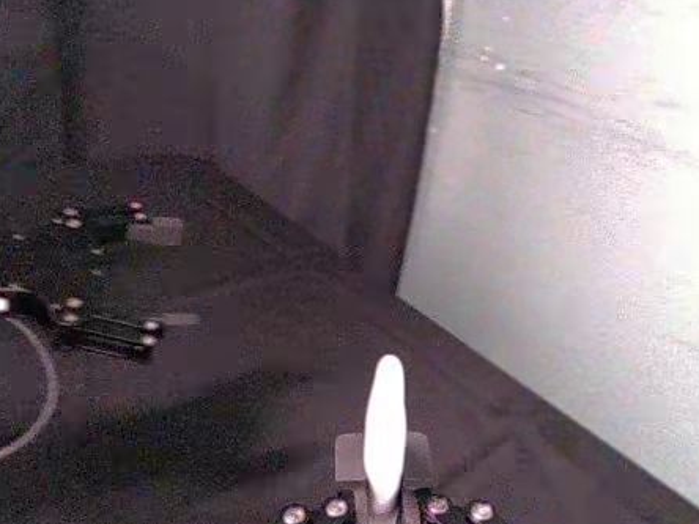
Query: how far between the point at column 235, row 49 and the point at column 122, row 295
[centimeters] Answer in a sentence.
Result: Measured in 3D, the distance from the point at column 235, row 49 to the point at column 122, row 295 is 41.4cm.
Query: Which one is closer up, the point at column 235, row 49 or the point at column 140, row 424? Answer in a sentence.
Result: Between the point at column 235, row 49 and the point at column 140, row 424, the one closer to the camera is the point at column 140, row 424.
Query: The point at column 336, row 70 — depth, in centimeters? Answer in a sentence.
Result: Judging by eye, the point at column 336, row 70 is 86.3cm from the camera.
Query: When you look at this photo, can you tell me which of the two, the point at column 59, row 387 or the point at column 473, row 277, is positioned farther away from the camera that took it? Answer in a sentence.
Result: Between the point at column 59, row 387 and the point at column 473, row 277, the more distant from the lens is the point at column 473, row 277.
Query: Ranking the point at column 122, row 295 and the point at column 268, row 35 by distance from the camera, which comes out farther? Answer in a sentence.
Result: Measured from the camera, the farther of the point at column 122, row 295 and the point at column 268, row 35 is the point at column 268, row 35.
